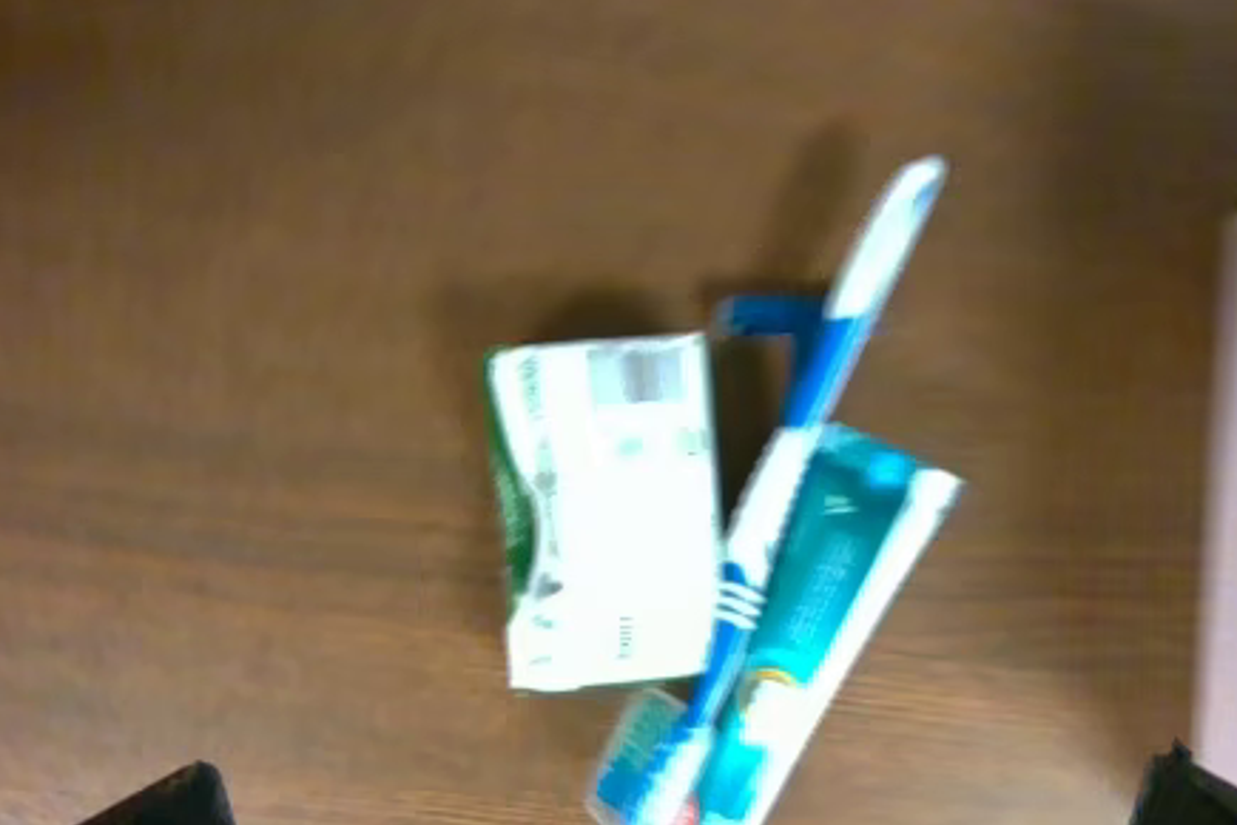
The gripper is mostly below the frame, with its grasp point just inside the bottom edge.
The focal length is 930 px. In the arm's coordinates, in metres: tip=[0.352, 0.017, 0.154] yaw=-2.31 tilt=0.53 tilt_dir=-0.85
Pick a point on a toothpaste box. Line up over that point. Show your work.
Toothpaste box: at (595, 402)
Spot straight below the gripper: (651, 658)
Gap right in the picture ~ -0.015 m
Gap up in the picture ~ 0.062 m
Picture right, in the arm's axes = (cos(yaw), sin(yaw)) = (cos(-2.31), sin(-2.31)) = (-0.674, -0.739)
Picture up, in the arm's axes = (-sin(yaw), cos(yaw)) = (0.739, -0.674)
Move = gap right * picture right + gap up * picture up = -0.015 * (-0.674, -0.739) + 0.062 * (0.739, -0.674) = (0.056, -0.031) m
Target = tip + move = (0.352, 0.017) + (0.056, -0.031) = (0.408, -0.014) m
Length of the move = sqrt(0.056**2 + (-0.031)**2) = 0.064 m
Lined up to begin with (within 0.02 m)? 0.064 >= 0.02, so no
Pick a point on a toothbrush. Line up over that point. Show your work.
Toothbrush: at (831, 322)
Spot straight below the gripper: (651, 658)
Gap right in the picture ~ 0.046 m
Gap up in the picture ~ 0.085 m
Picture right, in the arm's axes = (cos(yaw), sin(yaw)) = (cos(-2.31), sin(-2.31)) = (-0.674, -0.739)
Picture up, in the arm's axes = (-sin(yaw), cos(yaw)) = (0.739, -0.674)
Move = gap right * picture right + gap up * picture up = 0.046 * (-0.674, -0.739) + 0.085 * (0.739, -0.674) = (0.032, -0.091) m
Target = tip + move = (0.352, 0.017) + (0.032, -0.091) = (0.384, -0.074) m
Length of the move = sqrt(0.032**2 + (-0.091)**2) = 0.096 m
Lined up to begin with (within 0.02 m)? 0.096 >= 0.02, so no
